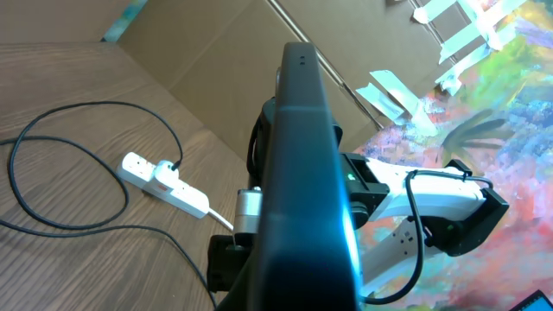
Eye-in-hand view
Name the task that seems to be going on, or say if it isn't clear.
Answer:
Not clear from this photo
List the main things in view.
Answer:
A white power strip with a plug in it, black cables, a brown wood-look surface, tan panels, a white and black robot arm, a dark bar in front of the camera, pale tape and a multicoloured painted surface.
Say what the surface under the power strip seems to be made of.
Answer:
Wood or wood-effect laminate
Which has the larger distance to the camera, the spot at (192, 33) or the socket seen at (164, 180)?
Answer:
the spot at (192, 33)
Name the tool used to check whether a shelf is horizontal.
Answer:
A spirit level
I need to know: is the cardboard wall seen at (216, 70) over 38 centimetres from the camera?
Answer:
yes
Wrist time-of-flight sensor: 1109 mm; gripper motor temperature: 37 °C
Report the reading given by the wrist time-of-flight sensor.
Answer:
The wrist time-of-flight sensor reads 1109 mm.
